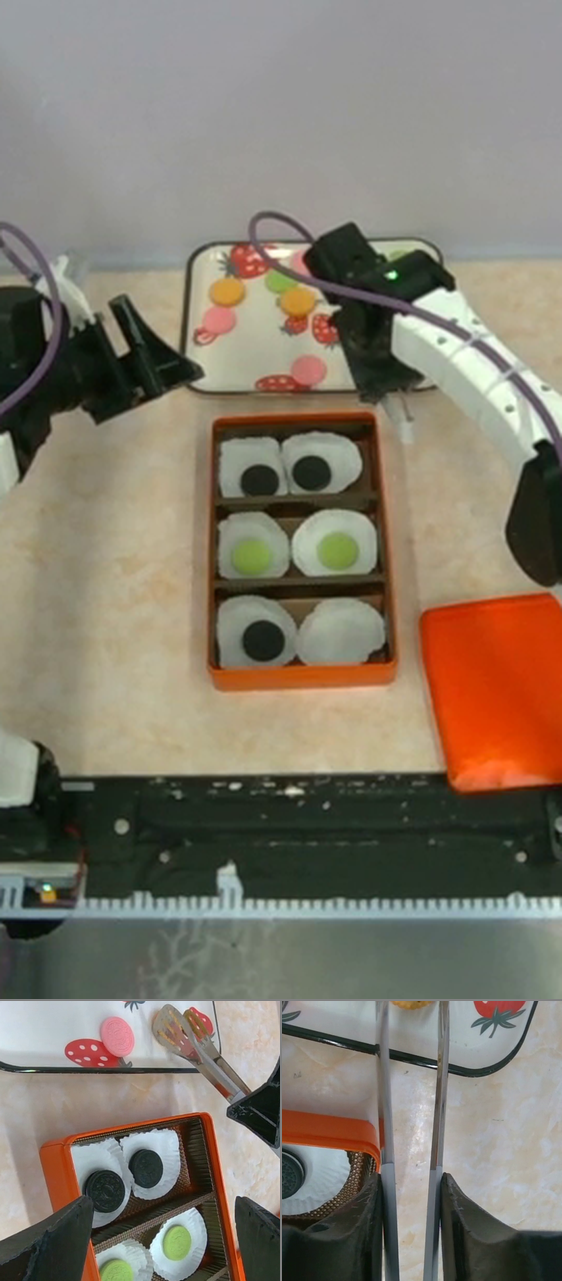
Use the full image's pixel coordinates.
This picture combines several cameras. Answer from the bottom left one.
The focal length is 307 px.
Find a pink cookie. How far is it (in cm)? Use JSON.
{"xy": [117, 1036], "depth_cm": 35.6}
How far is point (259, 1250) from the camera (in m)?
0.111
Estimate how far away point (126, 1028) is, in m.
0.365
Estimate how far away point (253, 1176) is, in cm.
54.9
